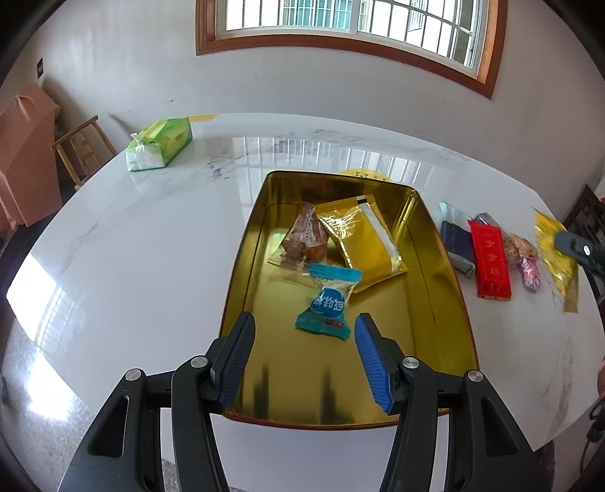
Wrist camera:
depth of the surface at <442, 229>
[centimetres] Roughly is fine.

26 cm

At what distance from the camera does the surface at <314, 113> appear, in centimetres? Roughly is fine.

99 cm

Which lies at the greater depth: the surface at <145, 305> or the surface at <479, 249>?

The surface at <479, 249>

ok so the surface at <347, 252> and the surface at <309, 193>, which one is further away from the camera in this shot

The surface at <309, 193>

Measure the straight-line distance from the surface at <479, 249> to the surface at <208, 283>. [centimetres] Roughly is fine.

31 cm

